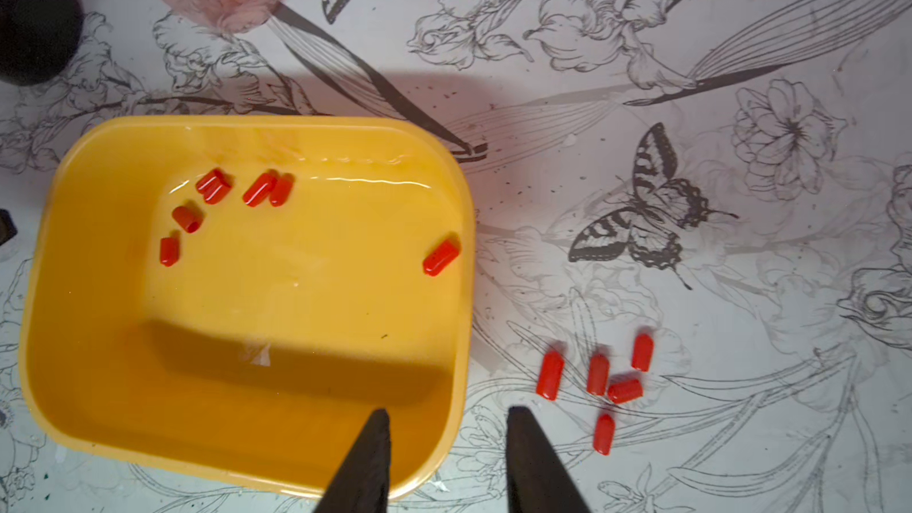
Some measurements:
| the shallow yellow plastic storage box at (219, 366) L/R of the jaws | left |
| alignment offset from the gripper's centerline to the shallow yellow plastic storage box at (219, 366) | left: 15.4 centimetres, down: 11.3 centimetres |
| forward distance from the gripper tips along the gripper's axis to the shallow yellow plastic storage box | 12.2 centimetres |
